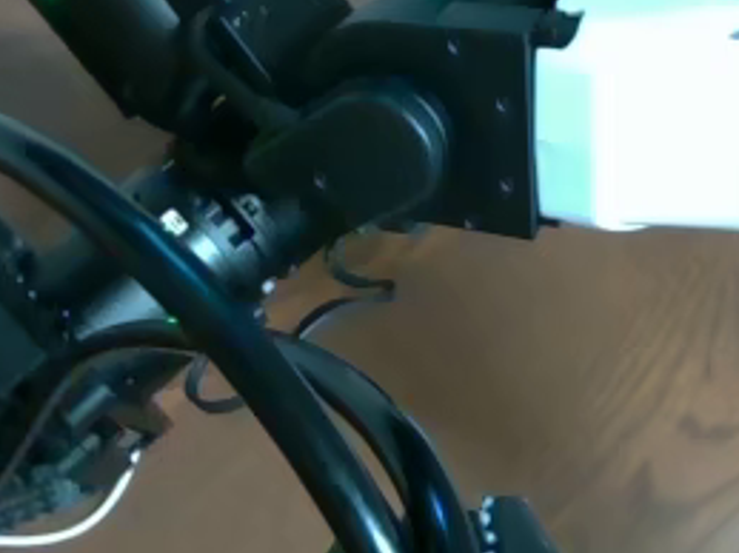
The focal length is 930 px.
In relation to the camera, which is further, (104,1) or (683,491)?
(683,491)

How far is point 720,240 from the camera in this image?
714 mm

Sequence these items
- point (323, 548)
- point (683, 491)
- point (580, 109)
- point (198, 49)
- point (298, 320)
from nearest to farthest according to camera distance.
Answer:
point (580, 109), point (198, 49), point (323, 548), point (298, 320), point (683, 491)

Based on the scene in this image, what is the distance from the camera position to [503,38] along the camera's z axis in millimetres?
207

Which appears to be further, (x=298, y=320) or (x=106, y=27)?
(x=298, y=320)

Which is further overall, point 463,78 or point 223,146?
point 223,146

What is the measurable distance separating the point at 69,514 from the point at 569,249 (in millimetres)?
367

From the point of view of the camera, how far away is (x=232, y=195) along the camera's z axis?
272 mm

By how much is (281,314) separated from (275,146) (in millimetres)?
256

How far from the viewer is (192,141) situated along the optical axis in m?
0.28

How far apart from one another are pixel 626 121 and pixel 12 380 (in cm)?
16.0

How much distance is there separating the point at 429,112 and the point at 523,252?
395mm

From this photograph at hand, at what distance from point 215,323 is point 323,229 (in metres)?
0.19

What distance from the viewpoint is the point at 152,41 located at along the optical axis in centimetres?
26.0

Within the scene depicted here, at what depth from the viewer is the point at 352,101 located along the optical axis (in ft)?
0.75

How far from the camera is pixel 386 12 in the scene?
233 mm

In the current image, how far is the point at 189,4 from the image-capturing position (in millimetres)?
253

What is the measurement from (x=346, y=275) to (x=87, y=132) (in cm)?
16.1

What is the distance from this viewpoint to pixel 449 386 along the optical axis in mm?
520

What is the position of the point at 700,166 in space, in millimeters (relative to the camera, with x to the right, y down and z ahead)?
(75, -25, 203)

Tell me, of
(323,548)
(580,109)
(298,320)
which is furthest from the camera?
(298,320)

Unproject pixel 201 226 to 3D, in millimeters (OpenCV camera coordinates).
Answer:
(-48, -15, 270)

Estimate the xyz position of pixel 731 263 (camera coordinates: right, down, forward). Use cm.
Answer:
(28.3, -1.0, 70.4)
